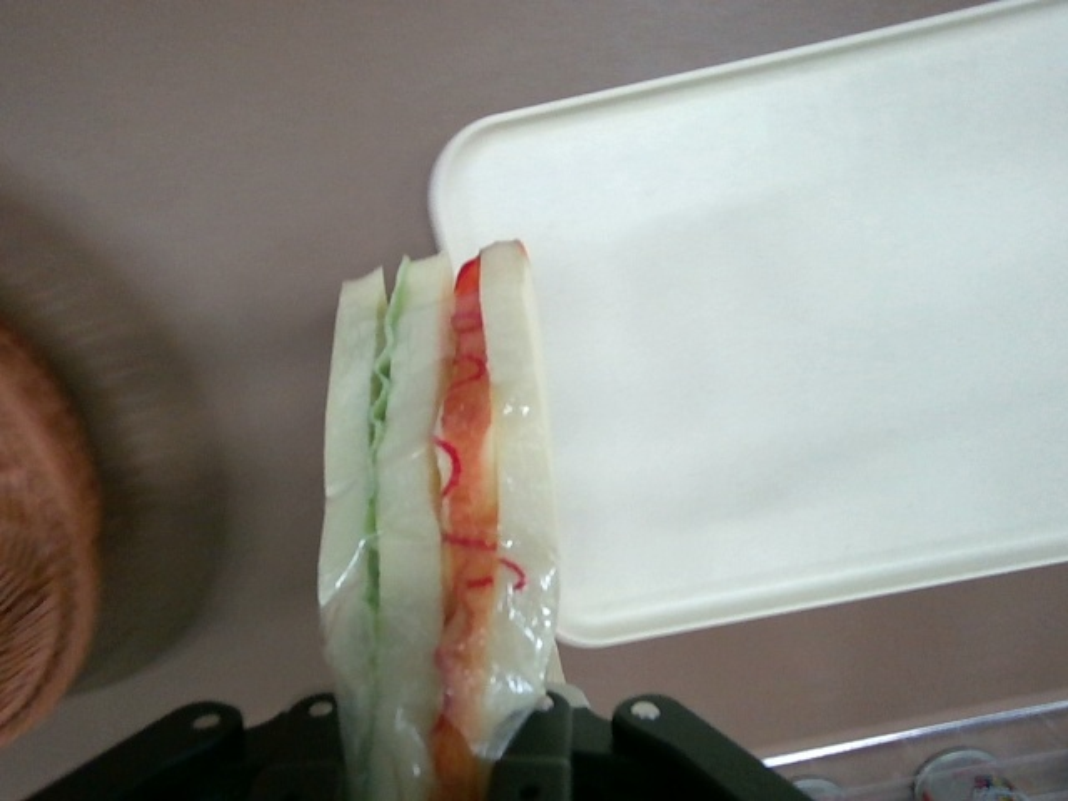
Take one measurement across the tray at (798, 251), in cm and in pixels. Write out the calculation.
True size ~ 27.3 cm
Edges: (740, 61), (841, 601)
Size in the image = sqrt((841 - 740)**2 + (601 - 61)**2) = 549 px
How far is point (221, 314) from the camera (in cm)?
30.1
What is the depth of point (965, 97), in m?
0.273
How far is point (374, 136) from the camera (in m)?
0.278
